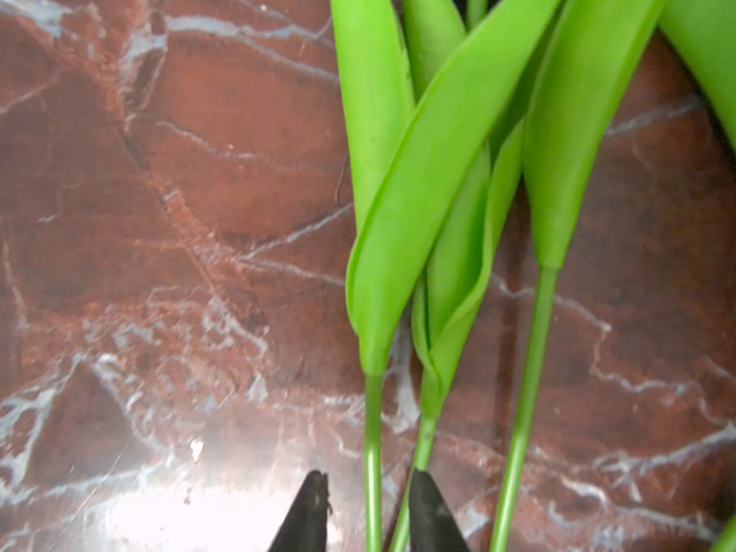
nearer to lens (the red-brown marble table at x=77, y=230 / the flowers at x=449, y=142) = The flowers.
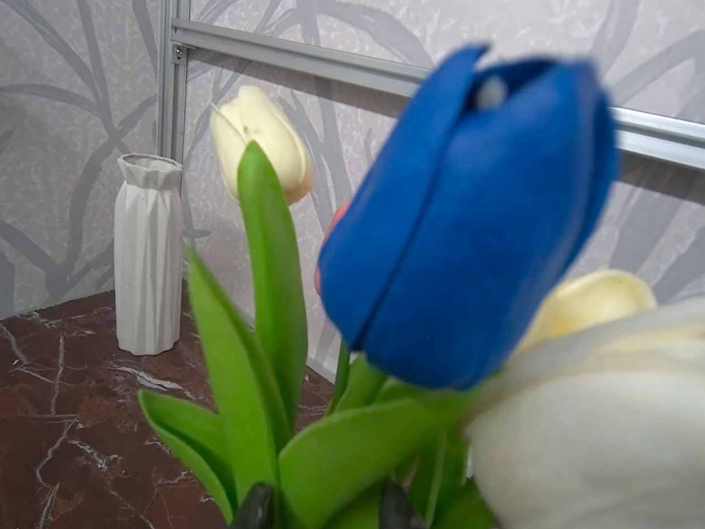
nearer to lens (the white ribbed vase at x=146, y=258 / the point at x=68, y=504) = The point at x=68, y=504.
